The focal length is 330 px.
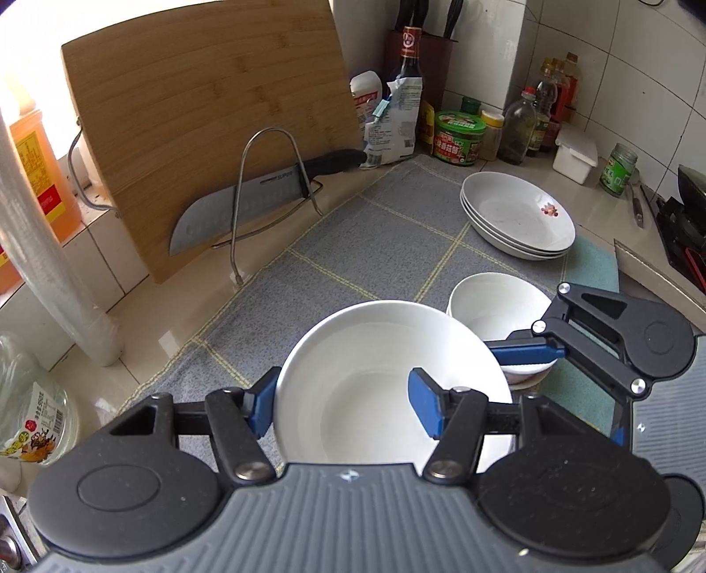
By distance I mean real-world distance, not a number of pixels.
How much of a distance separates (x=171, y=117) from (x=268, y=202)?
146mm

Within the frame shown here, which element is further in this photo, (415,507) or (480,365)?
(480,365)

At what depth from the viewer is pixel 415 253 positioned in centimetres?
39.3

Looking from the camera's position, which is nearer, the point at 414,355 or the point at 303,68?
the point at 414,355

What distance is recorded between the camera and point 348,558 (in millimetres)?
39

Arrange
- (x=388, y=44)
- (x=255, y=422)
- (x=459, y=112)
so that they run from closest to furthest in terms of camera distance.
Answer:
(x=255, y=422) → (x=388, y=44) → (x=459, y=112)

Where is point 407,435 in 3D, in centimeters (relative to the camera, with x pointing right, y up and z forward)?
(2.8, -6.9, 15.1)

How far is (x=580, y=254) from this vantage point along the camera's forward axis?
419 mm

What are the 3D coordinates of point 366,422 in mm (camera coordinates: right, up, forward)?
(8, -61, 151)

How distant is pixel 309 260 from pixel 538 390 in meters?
0.287

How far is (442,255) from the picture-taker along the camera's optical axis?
15.51 inches

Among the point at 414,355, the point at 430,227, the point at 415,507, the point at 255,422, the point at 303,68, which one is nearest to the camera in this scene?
the point at 415,507

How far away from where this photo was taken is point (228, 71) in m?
0.258

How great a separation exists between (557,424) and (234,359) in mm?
273

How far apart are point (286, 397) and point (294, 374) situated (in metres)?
0.011

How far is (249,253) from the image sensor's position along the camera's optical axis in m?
0.377

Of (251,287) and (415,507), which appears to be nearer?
(415,507)

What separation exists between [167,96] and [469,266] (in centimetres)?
37.8

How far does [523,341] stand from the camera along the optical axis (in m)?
0.147

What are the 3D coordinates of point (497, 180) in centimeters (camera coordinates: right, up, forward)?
(23.2, 18.3, 45.8)

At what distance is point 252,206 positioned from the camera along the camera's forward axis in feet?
1.082

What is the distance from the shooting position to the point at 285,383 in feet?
0.434

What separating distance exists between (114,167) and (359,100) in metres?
0.414
